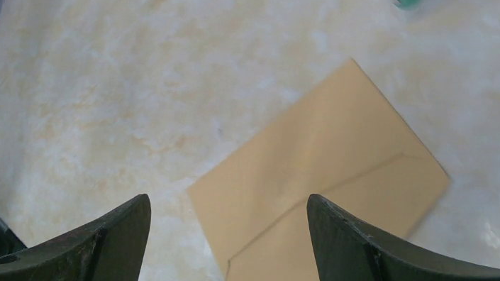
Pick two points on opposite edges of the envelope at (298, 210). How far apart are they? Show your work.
Physical size: about 22.1 cm
Edge pixels: (222, 271), (407, 125)
Size in the image = sqrt((407 - 222)^2 + (271 - 125)^2) = 236 px
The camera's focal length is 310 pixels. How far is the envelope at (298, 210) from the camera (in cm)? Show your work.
Distance = focal length * physical size / size in the image = 310 * 22.1 / 236 = 29.0 cm
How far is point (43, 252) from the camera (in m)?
0.08
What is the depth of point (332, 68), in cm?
27.5
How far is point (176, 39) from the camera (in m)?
0.39
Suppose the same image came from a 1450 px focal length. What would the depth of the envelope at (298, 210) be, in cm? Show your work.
Distance = focal length * physical size / size in the image = 1450 * 22.1 / 236 = 135.8 cm
